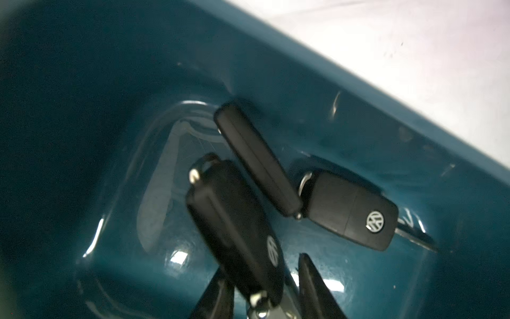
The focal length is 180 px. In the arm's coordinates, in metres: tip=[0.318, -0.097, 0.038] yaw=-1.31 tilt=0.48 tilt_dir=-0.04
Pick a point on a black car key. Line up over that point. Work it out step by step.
Black car key: at (355, 213)
Spot straight below the gripper: (258, 242)
Error right in the image ~ 0.054 m
Error up in the image ~ 0.021 m
Image right, in the arm's axes = (cos(yaw), sin(yaw)) = (cos(-1.31), sin(-1.31)) = (0.258, -0.966)
Image up, in the arm's axes = (-sin(yaw), cos(yaw)) = (0.966, 0.258)
Move = error right * image right + error up * image up = 0.054 * (0.258, -0.966) + 0.021 * (0.966, 0.258) = (0.034, -0.047) m
New position = tip + move = (0.318, -0.097) + (0.034, -0.047) = (0.352, -0.144) m
Length of the move = sqrt(0.034**2 + (-0.047)**2) = 0.058 m
Already lined up (within 0.02 m)? 0.058 >= 0.02, so no
